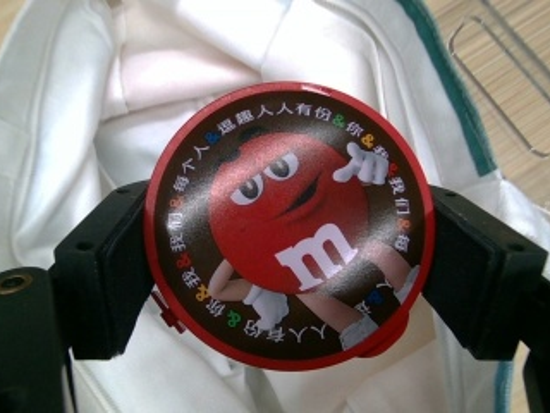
Operator: Distance between the tote bag at <109, 69> and the round red candy tin at <289, 226> please
Measure in centimeters.
Robot: 19.5 cm
Operator: Grasp planning: width of the round red candy tin at <289, 226>? Measure in centimeters.
Robot: 6.5 cm
